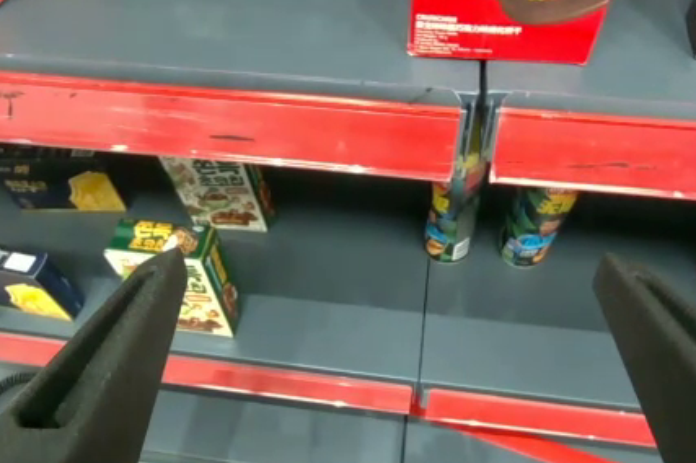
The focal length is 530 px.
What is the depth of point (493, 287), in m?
0.66
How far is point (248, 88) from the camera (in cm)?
28.6
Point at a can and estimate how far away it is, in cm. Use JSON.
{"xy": [541, 206], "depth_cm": 58.7}
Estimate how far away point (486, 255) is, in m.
0.68
